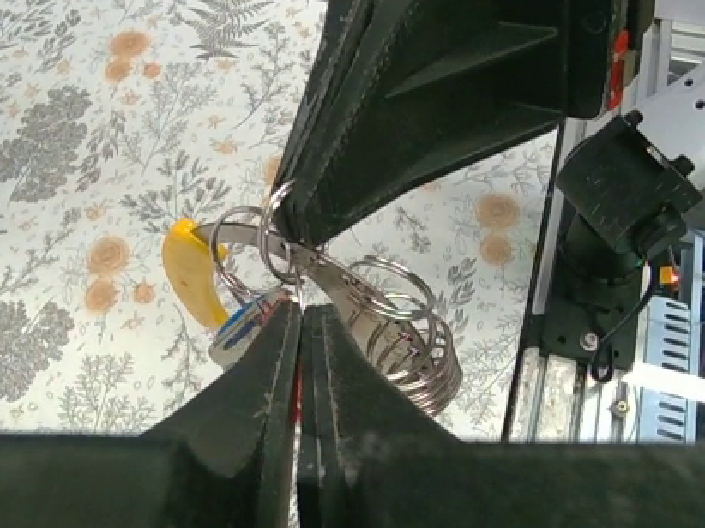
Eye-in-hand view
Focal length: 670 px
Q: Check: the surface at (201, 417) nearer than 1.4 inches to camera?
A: No
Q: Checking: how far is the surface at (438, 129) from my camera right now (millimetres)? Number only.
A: 162
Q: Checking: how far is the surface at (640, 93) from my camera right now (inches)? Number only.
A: 26.4
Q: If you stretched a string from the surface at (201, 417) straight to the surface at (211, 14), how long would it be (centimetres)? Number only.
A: 75.4
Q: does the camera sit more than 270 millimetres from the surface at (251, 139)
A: Yes
